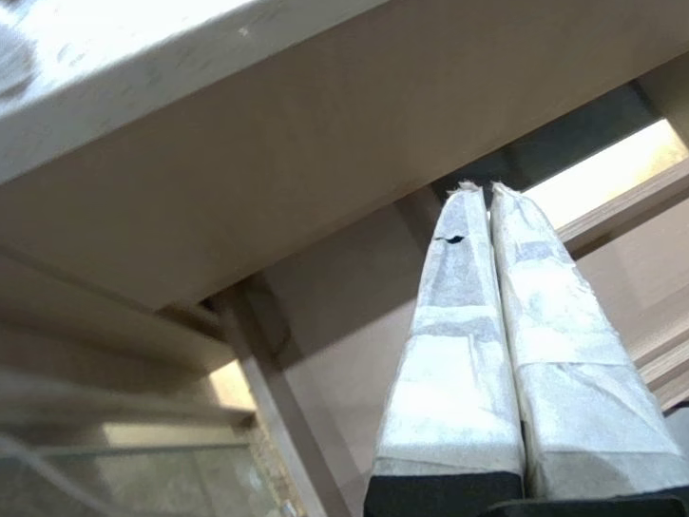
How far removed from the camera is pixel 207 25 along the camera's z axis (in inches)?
10.82

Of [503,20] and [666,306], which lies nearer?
[503,20]

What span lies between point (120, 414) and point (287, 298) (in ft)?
0.833

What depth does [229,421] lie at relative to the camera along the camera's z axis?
3.062ft

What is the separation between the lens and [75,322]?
1.769 ft

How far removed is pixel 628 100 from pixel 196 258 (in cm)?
67.5

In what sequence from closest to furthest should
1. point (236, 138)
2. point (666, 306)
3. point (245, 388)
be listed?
point (236, 138), point (666, 306), point (245, 388)

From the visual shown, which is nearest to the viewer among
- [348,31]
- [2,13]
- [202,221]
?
[2,13]

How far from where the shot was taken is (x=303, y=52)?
35.2 cm

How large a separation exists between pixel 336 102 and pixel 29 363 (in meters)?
0.293

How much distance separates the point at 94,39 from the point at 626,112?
79.2 centimetres

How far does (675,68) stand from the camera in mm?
766

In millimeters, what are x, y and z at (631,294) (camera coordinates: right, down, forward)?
(380, 48, 768)

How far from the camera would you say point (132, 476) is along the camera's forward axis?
0.606 metres

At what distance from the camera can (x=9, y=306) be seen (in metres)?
0.464

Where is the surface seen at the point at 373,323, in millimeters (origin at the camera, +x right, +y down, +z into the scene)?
(38, 84, 796)

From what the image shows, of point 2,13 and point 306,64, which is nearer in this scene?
point 2,13

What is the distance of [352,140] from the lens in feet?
1.559

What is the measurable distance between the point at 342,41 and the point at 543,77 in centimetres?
24.7

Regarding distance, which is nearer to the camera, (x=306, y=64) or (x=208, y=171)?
(x=306, y=64)

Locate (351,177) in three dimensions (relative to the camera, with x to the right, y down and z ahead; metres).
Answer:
(0.007, -0.070, 0.532)

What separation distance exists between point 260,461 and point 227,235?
1.852 ft

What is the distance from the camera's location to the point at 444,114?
1.651 feet
